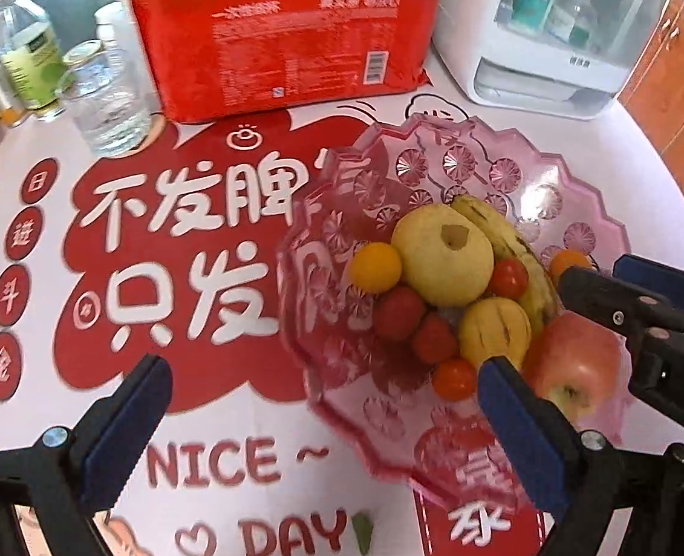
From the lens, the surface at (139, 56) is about 263mm away.
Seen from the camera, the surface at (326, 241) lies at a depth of 231mm.
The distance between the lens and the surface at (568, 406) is 183mm.
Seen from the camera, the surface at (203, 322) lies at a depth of 251mm.
